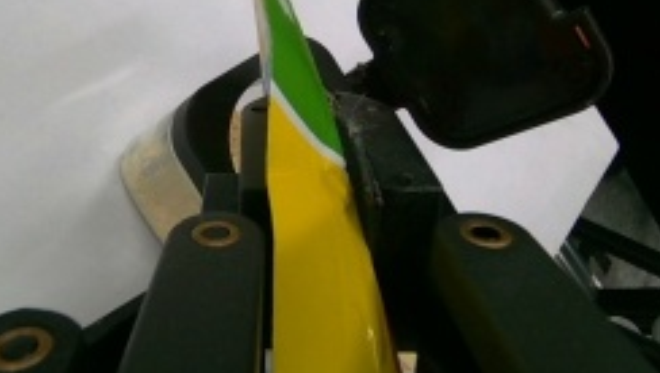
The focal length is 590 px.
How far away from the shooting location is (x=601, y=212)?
151.9 cm

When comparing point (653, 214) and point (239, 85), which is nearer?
point (239, 85)

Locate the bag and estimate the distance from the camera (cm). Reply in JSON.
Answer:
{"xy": [317, 268], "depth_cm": 8.0}

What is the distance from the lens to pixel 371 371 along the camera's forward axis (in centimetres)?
7.3

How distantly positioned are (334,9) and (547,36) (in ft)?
0.566

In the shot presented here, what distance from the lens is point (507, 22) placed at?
0.199 m

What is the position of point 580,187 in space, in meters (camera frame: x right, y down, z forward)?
(0.178, 0.000, 0.451)

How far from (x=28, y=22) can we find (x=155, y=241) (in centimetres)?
11.2

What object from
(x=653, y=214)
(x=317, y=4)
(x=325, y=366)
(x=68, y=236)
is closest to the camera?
(x=325, y=366)

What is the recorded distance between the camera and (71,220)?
9.36 inches

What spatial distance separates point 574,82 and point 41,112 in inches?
8.06

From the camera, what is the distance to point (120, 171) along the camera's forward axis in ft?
0.831

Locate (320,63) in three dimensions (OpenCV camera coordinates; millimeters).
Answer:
(-4, -48, 226)

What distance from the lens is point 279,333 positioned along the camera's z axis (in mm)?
73

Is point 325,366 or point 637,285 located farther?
point 637,285

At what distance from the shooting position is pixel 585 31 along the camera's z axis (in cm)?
19.0

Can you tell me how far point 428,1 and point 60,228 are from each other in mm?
171

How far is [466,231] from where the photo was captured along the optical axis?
0.264 ft
